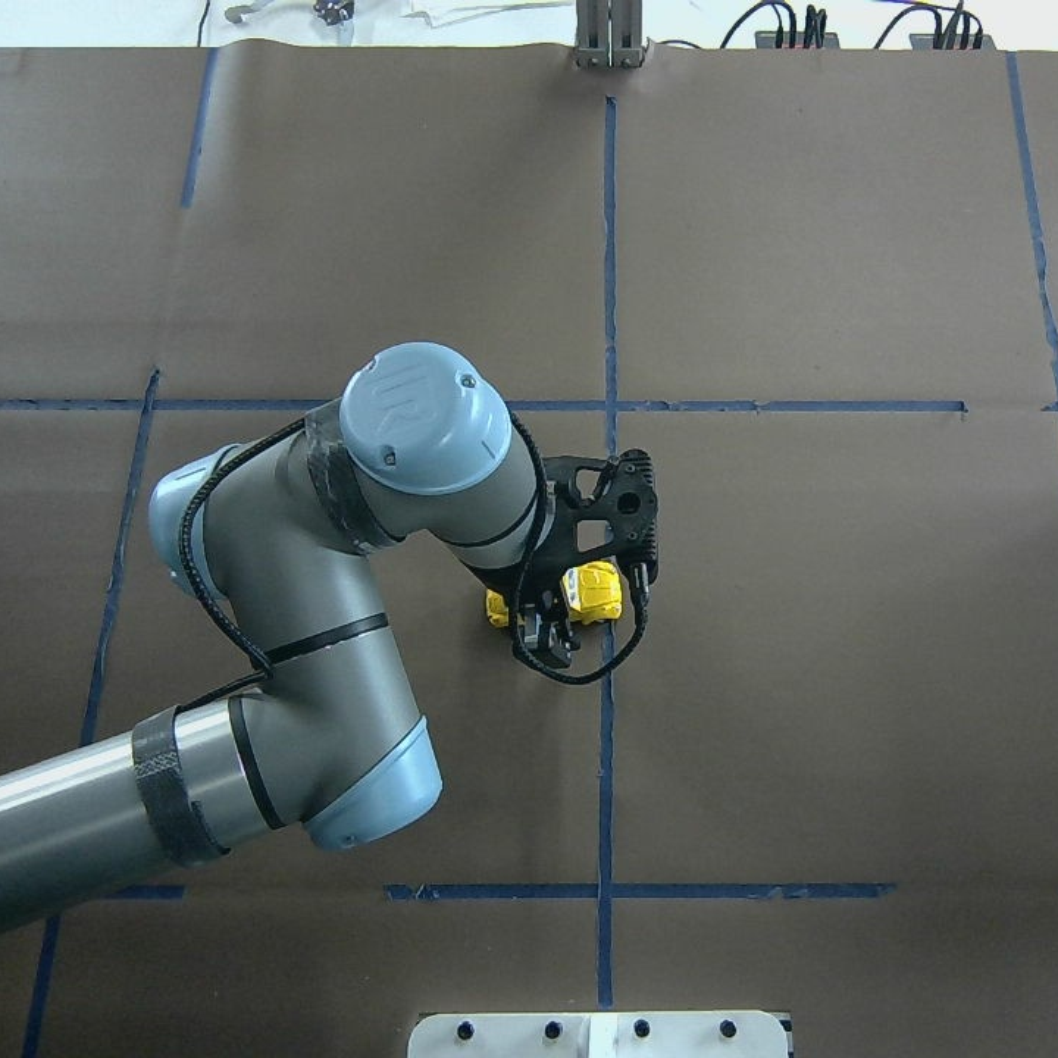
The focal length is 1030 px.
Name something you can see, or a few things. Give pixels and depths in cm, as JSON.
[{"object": "aluminium frame post", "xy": [609, 34], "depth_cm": 99.0}]
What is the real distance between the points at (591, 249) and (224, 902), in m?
0.63
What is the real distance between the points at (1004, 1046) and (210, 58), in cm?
112.2
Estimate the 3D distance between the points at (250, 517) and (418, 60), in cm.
68.5
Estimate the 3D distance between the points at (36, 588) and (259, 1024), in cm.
38.9
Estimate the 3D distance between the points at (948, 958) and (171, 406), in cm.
77.0
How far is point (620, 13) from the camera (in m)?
0.97
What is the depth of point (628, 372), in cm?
90.8
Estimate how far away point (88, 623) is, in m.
0.82
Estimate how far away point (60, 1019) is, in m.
0.72
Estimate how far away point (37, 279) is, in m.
0.94
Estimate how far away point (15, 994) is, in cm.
72.9
